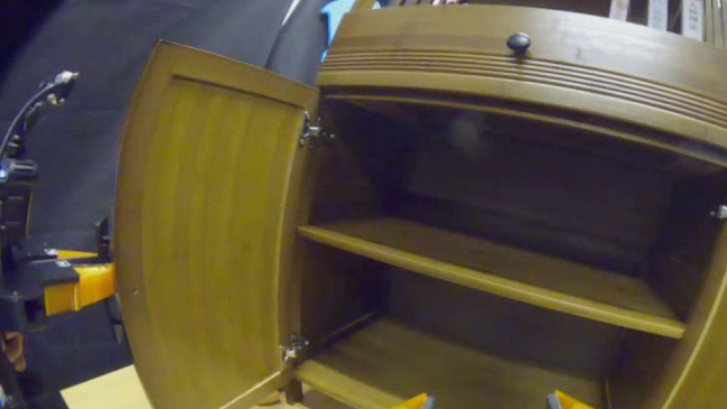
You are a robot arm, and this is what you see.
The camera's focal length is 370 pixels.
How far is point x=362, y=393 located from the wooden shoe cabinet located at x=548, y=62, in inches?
Around 23.9in

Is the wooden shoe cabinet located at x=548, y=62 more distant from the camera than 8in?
Yes

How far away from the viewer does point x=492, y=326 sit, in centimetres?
Around 71.7cm

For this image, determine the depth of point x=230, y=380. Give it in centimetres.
Around 44.6cm

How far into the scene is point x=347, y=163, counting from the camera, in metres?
Around 0.580m

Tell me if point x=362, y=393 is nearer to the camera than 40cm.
No

